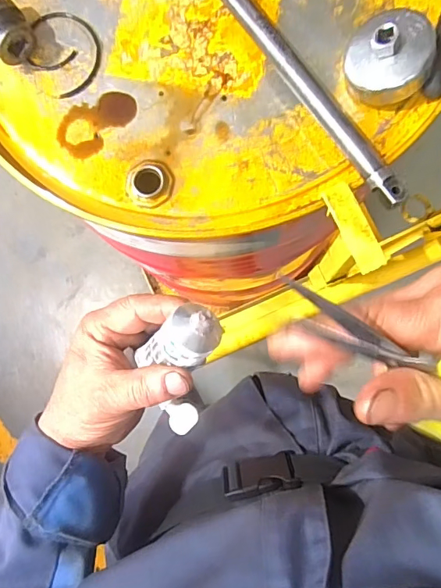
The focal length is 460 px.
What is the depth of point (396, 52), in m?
0.40
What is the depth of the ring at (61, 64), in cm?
49.0
